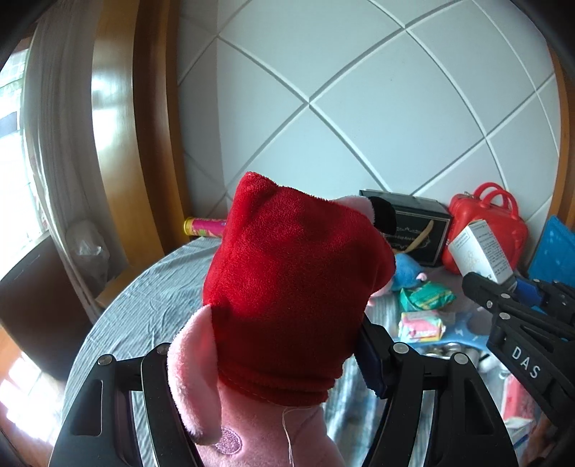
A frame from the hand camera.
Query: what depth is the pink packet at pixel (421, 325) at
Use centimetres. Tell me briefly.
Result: Roughly 33.5 centimetres from the viewpoint.
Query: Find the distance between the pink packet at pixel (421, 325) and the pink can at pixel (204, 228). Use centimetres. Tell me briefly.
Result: About 68.8 centimetres apart.
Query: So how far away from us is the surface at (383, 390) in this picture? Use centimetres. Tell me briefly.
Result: Close to 6.1 centimetres.
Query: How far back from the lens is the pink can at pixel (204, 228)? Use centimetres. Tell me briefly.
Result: The camera is 72.8 centimetres from the pink can at pixel (204, 228).
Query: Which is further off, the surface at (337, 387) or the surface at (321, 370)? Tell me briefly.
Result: The surface at (337, 387), I'd say.
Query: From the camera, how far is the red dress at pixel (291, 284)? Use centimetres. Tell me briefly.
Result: Estimated at 8.3 centimetres.
